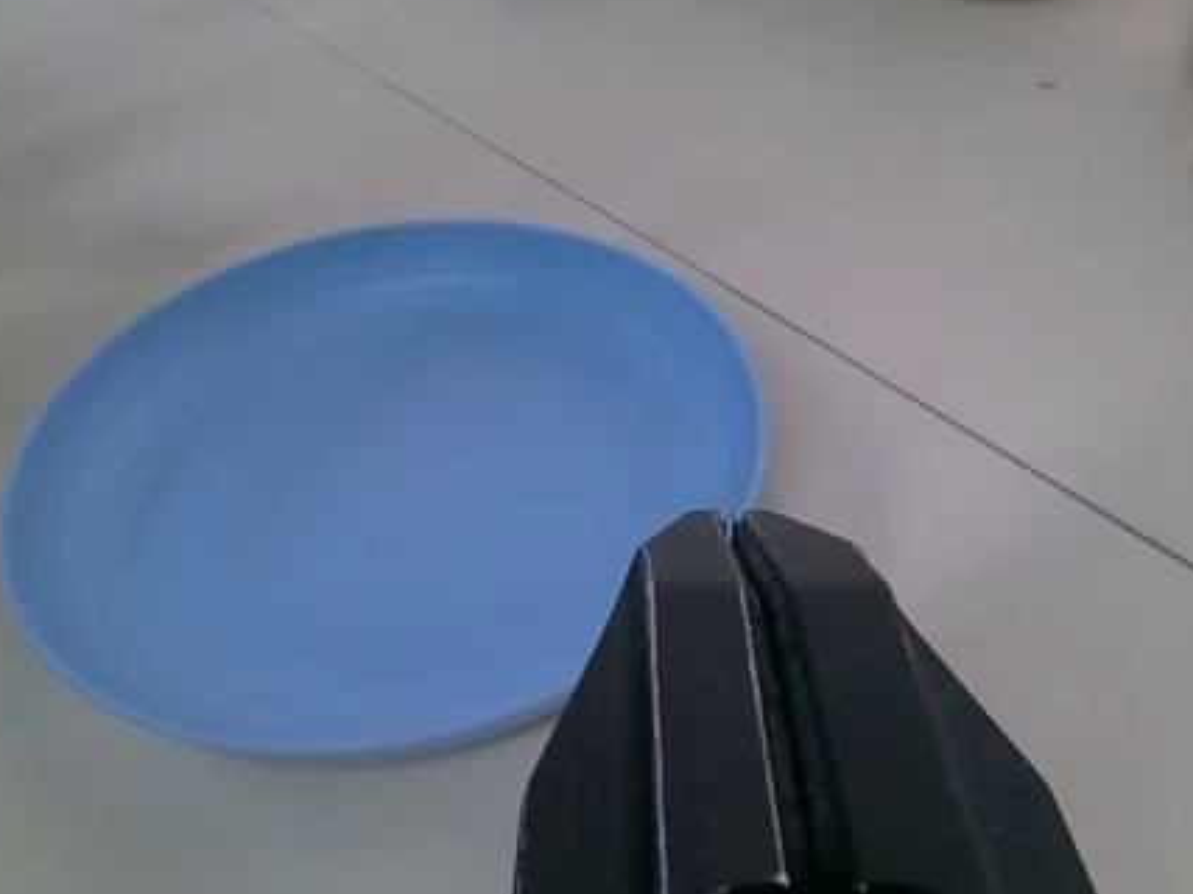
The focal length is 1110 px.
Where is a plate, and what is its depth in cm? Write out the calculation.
Position in the image: (339, 507)
Endpoints: (9, 490), (755, 490)
Size in pixels = 755 - 9 = 746 px
Actual size ≈ 19.2 cm
Distance = focal length · actual size / size in pixels = 1110 · 19.2 / 746 = 28.6 cm
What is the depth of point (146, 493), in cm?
30.0
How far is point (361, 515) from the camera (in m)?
0.289
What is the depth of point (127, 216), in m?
0.416
